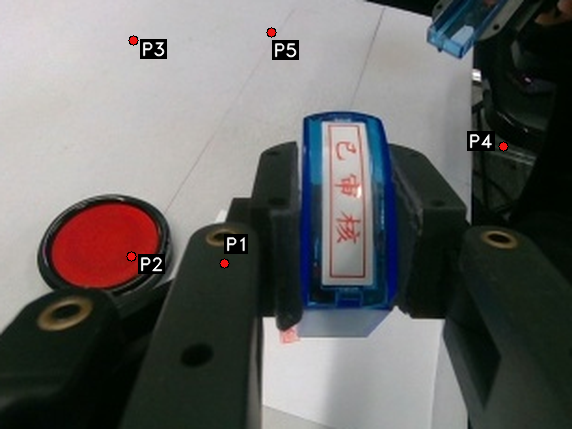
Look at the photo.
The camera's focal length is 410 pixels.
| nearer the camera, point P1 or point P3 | Point P1. |
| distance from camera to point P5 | 15.8 in. |
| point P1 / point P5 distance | 15.0 in. |
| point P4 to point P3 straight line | 46.9 in. |
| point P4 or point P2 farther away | Point P4. |
